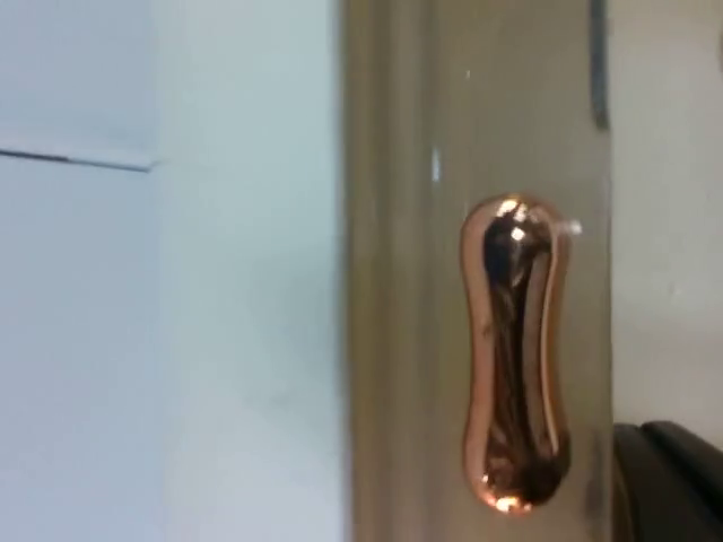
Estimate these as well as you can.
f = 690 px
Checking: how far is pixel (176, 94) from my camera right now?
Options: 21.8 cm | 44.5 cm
44.5 cm
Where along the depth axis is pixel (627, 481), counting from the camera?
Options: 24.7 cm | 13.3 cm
13.3 cm
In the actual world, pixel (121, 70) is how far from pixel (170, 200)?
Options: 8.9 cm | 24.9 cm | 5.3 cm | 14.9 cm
8.9 cm
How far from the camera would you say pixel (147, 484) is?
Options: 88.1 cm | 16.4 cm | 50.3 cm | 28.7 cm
50.3 cm
